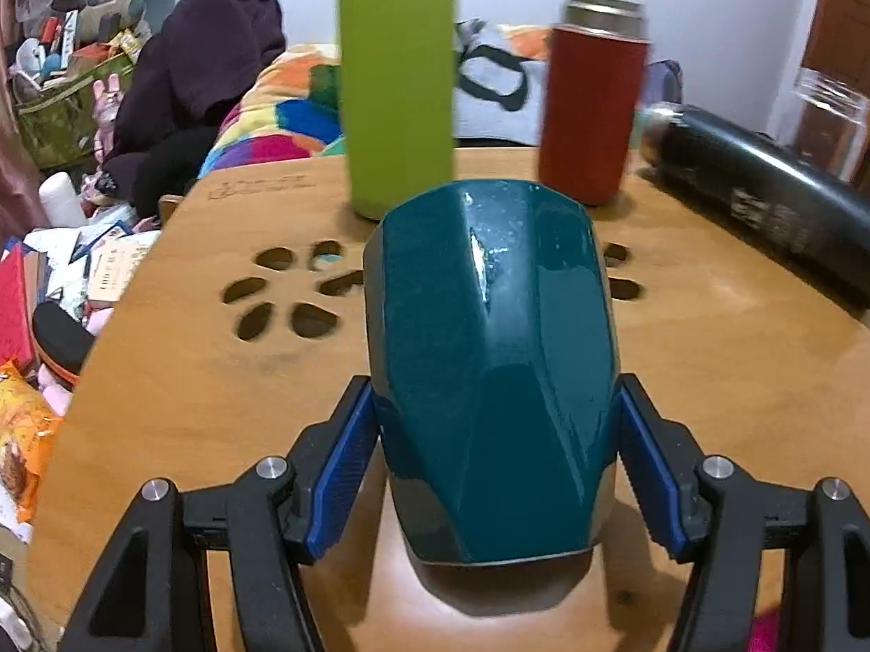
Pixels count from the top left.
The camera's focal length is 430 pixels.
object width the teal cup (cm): 5.9
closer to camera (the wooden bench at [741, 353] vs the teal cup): teal cup
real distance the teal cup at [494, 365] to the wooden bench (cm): 14.8
